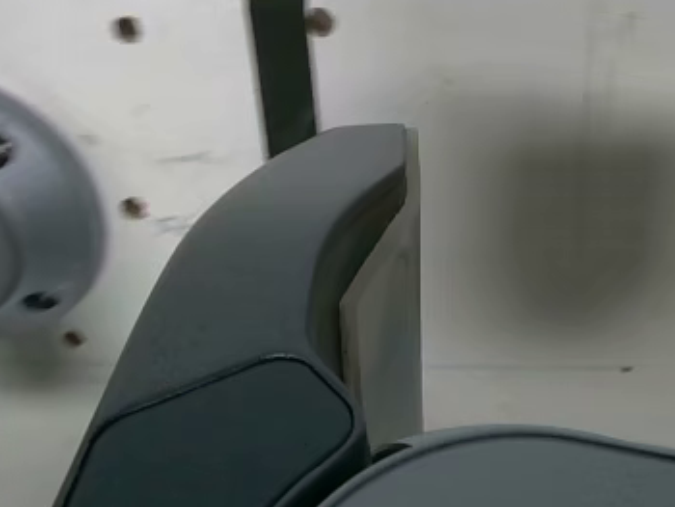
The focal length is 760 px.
Let me know the depth of the spot at pixel (199, 66). Report lengths in cm. Answer: 25.6 cm
Depth to the spot at pixel (650, 238), please. Report lengths in cm. Answer: 27.0 cm
Give me the depth of the spot at pixel (116, 76). Report lengths in cm. Answer: 26.0 cm
How far away from the viewer does the spot at pixel (670, 135) sit? Report lengths in cm. Answer: 25.0 cm
